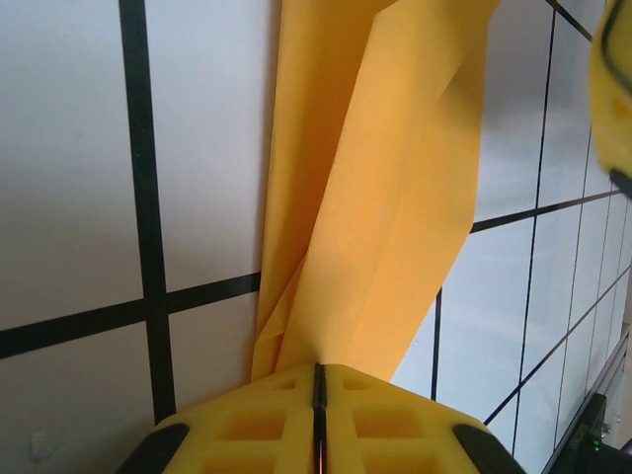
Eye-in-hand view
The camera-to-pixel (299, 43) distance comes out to eight centimetres.
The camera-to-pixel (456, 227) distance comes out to fourteen centimetres.
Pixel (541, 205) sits twenty-one centimetres from the camera.
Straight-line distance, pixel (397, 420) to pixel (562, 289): twenty-five centimetres.
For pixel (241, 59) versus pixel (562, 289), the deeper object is pixel (562, 289).
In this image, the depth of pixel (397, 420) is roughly seven centimetres.
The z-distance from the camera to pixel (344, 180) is nine centimetres.
